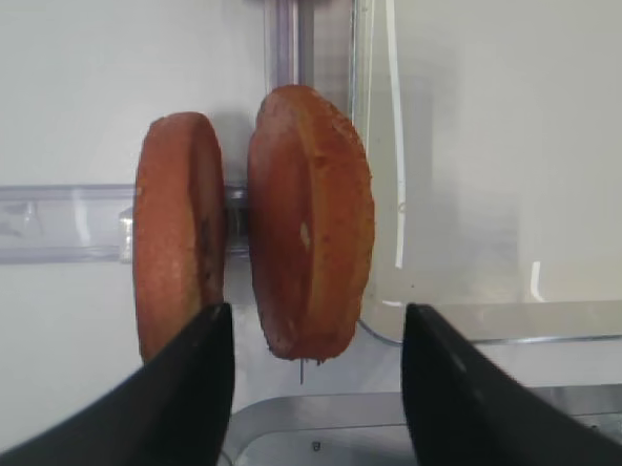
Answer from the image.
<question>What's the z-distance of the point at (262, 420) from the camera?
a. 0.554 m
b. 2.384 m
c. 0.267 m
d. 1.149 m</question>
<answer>c.</answer>
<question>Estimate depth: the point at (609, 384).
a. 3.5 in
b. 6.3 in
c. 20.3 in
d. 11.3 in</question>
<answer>d.</answer>
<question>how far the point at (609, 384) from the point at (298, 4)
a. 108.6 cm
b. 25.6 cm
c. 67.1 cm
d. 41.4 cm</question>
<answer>b.</answer>
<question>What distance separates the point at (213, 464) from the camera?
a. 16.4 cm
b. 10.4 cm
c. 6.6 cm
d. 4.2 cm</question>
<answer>b.</answer>
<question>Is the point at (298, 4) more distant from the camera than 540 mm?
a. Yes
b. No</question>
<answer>b.</answer>
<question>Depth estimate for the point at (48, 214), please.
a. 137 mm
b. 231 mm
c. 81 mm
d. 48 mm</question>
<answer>b.</answer>
